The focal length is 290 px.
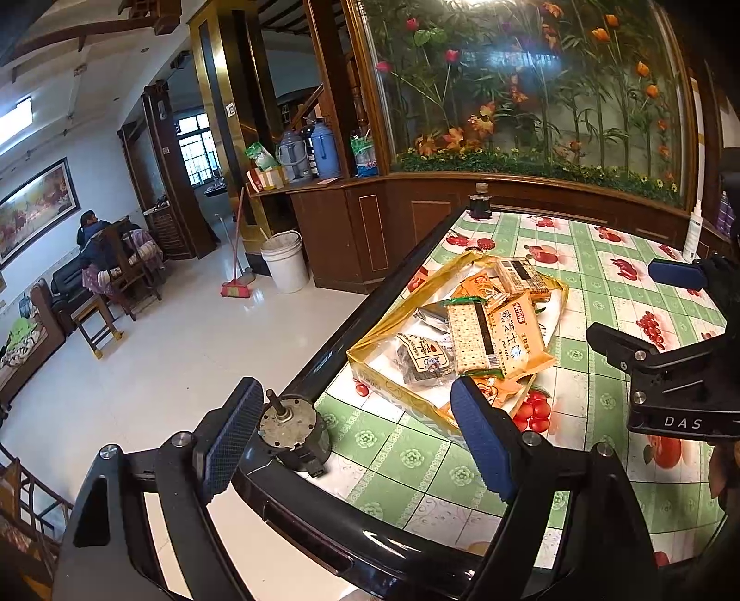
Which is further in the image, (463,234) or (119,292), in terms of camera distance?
(119,292)

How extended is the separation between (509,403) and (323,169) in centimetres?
169.0

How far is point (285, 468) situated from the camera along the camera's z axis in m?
0.236

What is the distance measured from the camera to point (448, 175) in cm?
128.3

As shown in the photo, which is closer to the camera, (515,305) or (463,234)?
(515,305)

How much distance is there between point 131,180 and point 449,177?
4904mm

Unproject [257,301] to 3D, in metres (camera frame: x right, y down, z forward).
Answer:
(-0.744, -0.012, 2.079)

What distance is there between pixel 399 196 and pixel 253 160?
3.633 ft

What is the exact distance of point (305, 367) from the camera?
37.8 centimetres

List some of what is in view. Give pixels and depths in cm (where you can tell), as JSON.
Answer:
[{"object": "clear cracker pack", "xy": [470, 335]}, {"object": "gold tray", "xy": [370, 370], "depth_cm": 28.9}, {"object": "white bottle", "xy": [693, 231]}, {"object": "small grey motor", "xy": [294, 432], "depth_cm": 22.6}, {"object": "orange biscuit pack", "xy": [516, 335], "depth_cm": 26.9}]

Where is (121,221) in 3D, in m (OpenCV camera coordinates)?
(-2.336, -0.818, 2.042)

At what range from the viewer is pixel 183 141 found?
4005 millimetres

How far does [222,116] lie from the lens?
1.658 metres

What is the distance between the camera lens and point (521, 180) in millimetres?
1092

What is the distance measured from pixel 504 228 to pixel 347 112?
131.0 cm

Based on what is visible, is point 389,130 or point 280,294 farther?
point 280,294

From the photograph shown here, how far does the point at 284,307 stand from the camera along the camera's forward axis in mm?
1935

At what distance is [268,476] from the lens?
233 mm
